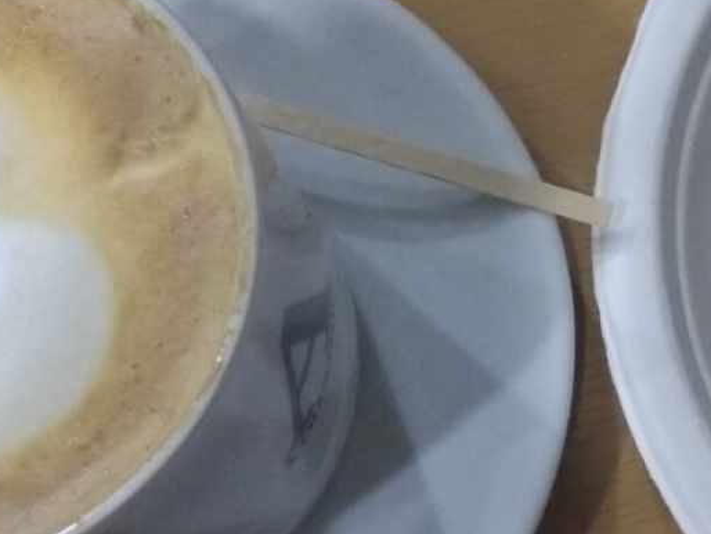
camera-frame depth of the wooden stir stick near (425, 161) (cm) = 39.5
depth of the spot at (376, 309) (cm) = 40.7
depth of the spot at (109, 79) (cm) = 33.1
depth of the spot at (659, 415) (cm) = 39.3
